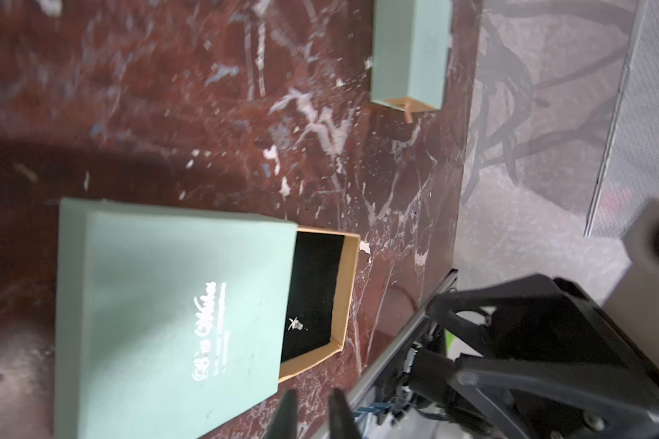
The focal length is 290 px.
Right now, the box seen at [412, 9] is 27 cm from the gripper tips.
